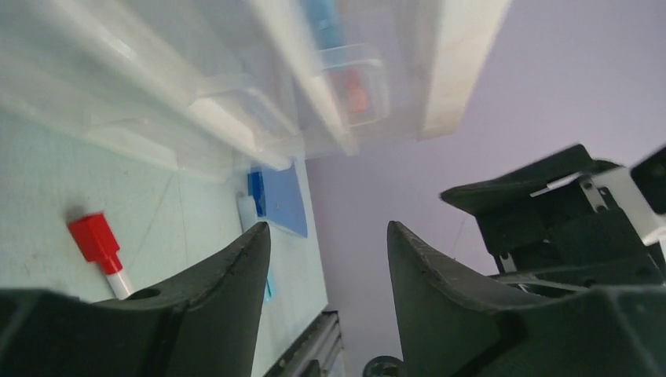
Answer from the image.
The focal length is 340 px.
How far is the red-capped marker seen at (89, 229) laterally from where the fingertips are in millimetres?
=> 126 mm to the left
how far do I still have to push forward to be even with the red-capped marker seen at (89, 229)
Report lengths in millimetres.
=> about 13 mm
